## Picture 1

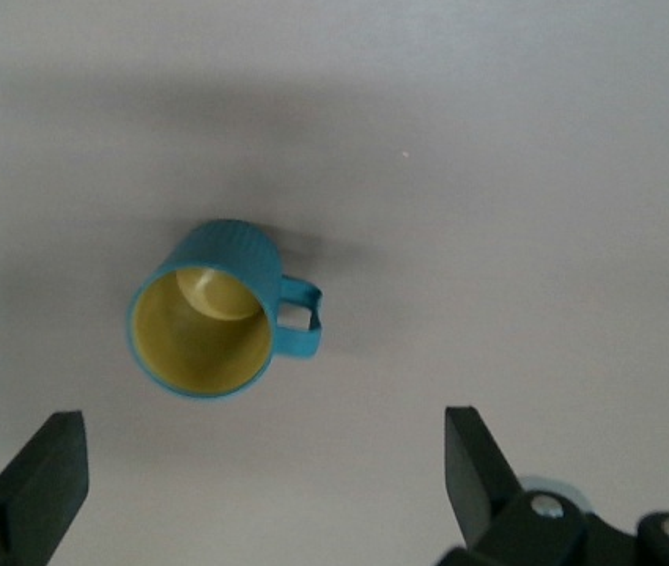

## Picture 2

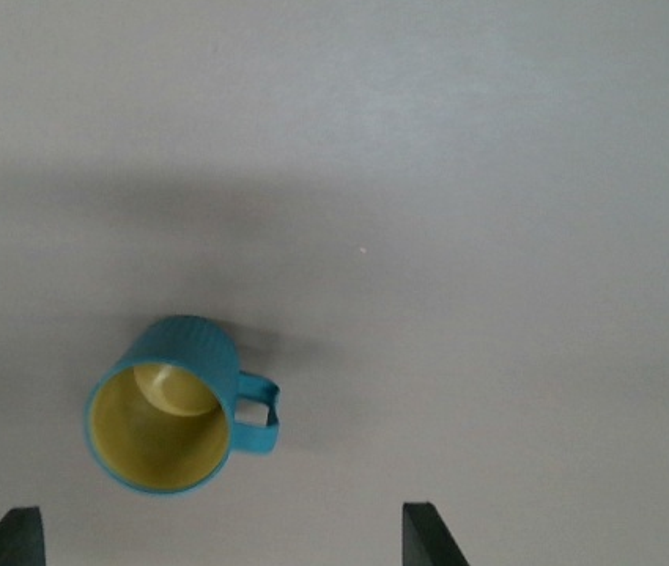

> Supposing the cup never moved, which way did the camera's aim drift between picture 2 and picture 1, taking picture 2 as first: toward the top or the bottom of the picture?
the bottom
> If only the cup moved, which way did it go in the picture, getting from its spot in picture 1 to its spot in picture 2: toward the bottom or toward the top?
toward the bottom
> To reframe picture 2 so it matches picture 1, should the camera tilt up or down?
down
